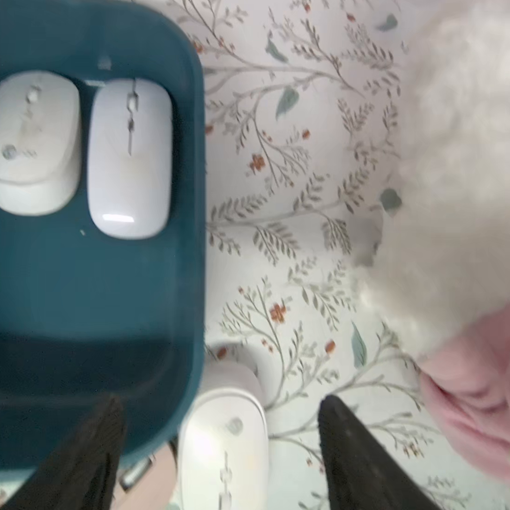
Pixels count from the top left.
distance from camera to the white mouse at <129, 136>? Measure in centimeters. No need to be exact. 22cm
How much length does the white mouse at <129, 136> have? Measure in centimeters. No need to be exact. 11cm
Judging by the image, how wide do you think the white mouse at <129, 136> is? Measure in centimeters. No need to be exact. 6cm
